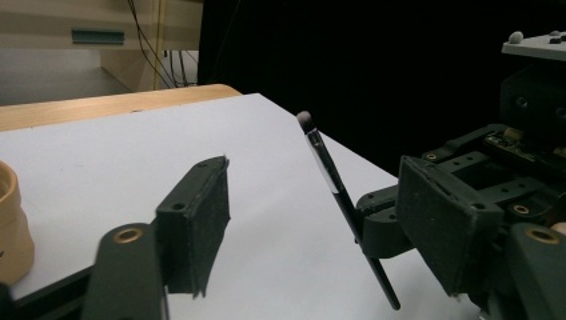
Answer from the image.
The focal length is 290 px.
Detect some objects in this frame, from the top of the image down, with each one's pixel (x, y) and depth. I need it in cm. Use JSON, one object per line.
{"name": "beige cup", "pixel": [16, 243], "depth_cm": 19.0}
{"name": "white paper sheet", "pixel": [289, 251], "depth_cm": 30.1}

